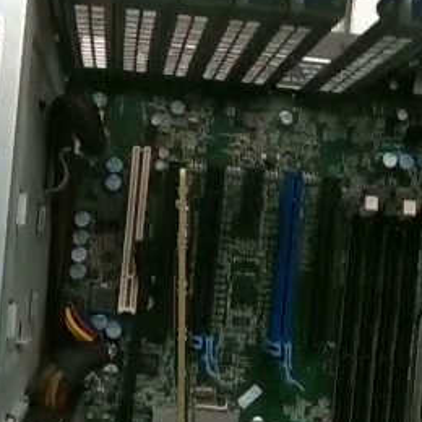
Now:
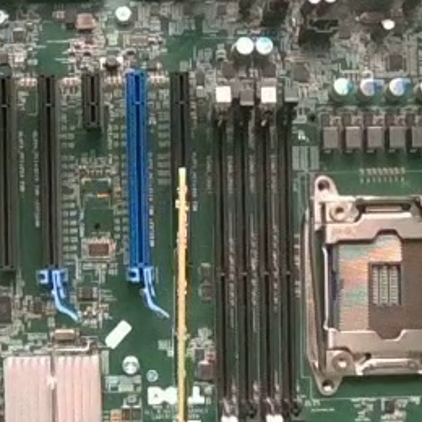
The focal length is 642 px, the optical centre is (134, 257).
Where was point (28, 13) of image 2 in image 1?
[202, 106]
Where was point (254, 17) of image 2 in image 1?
[397, 133]
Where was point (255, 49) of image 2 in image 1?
[398, 164]
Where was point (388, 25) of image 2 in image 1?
out of view
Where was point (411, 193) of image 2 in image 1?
out of view
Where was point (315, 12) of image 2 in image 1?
out of view
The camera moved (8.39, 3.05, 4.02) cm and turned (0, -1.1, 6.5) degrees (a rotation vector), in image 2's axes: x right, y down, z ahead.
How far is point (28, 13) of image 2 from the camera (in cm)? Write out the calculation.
In image 1: (202, 106)
Lens distortion: small
Without the rotation = (202, 106) rotated by (0, 1.1, -6.5) degrees = (197, 98)
Parallax in x = 197 - 28 = 169 px
Pixels from centre = 197 - 134 = 63 px
Depth = (focal length * move right - pixels from centre * move ahead) / parallax = (642 * 8.39 - 63 * 4.02) / 169 = (5386.38 - 253.26) / 169 = 5133.12 / 169 = 30.4 cm
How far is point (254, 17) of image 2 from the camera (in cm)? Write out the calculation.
In image 1: (397, 133)
Lens distortion: small
Without the rotation = (397, 133) rotated by (0, 1.1, -6.5) degrees = (396, 102)
Parallax in x = 396 - 254 = 142 px
Pixels from centre = 396 - 134 = 262 px
Depth = (focal length * move right - pixels from centre * move ahead) / parallax = (642 * 8.39 - 262 * 4.02) / 142 = (5386.38 - 1053.24) / 142 = 4333.14 / 142 = 30.5 cm
